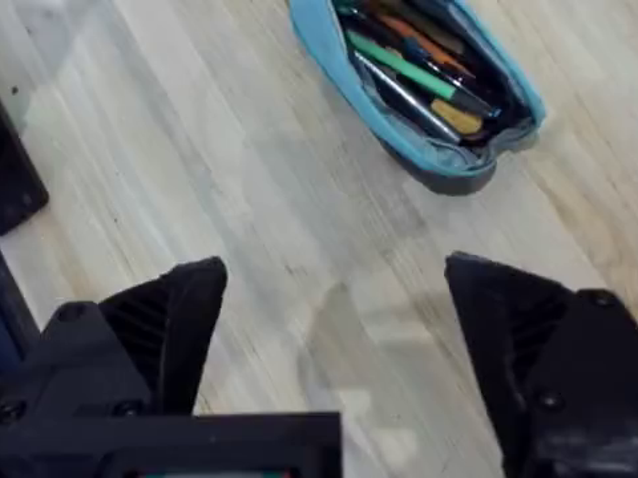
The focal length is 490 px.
The depth of pixel (346, 286) is four hundred thirteen millimetres.
Pixel (346, 286) and pixel (465, 417) are one hundred forty-two millimetres apart.
When pixel (392, 84) and pixel (110, 424) are compared by camera distance, the farther is pixel (392, 84).
